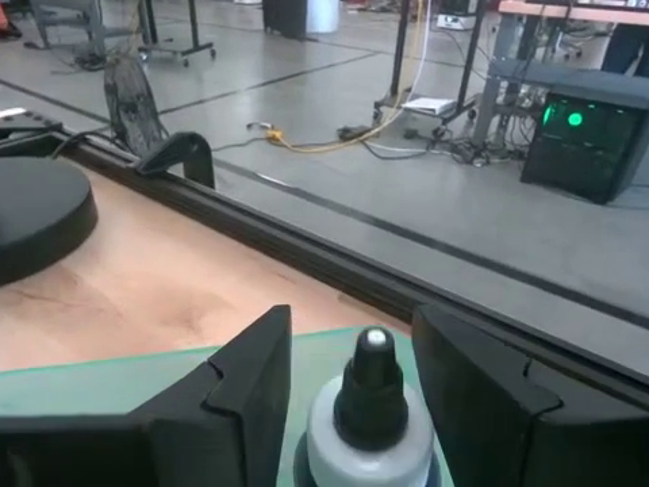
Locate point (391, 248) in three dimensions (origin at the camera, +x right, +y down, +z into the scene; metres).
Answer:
(0.282, 0.021, 1.876)

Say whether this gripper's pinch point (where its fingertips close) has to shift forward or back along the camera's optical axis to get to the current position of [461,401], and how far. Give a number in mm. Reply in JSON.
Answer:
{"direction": "back", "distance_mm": 30}

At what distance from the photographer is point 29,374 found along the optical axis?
13.7 centimetres

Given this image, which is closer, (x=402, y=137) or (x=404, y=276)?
(x=404, y=276)

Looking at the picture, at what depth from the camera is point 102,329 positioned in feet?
0.79

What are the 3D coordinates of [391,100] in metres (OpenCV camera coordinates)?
(0.485, -1.036, 3.213)

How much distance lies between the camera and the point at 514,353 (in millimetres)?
78

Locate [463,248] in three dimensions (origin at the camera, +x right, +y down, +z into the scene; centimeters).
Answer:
(59.1, 2.1, 189.5)

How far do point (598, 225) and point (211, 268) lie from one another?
2.26 metres

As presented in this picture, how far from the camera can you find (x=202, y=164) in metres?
0.41

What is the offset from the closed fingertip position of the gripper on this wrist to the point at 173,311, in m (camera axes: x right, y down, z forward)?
(-0.097, 0.021, 0.148)

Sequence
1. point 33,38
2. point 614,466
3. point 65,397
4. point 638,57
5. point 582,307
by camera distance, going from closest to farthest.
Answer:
1. point 614,466
2. point 65,397
3. point 582,307
4. point 638,57
5. point 33,38

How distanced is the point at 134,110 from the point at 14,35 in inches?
155.66

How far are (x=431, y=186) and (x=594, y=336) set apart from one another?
1134 mm

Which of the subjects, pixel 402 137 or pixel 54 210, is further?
pixel 402 137

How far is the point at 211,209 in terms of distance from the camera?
0.33 m

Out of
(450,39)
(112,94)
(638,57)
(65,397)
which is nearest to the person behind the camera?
(65,397)

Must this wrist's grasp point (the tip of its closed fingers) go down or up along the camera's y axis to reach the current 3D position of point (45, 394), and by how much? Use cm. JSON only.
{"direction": "down", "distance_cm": 2.9}

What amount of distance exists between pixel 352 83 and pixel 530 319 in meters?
2.88

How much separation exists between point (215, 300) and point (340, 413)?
0.628ft

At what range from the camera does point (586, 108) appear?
2.18 meters

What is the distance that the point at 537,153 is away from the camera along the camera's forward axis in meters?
2.38

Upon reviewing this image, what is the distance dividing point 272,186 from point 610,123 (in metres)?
1.68

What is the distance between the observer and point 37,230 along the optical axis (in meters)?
0.28

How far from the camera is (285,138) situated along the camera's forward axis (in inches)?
112.57

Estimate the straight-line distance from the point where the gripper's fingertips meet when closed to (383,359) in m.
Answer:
0.03
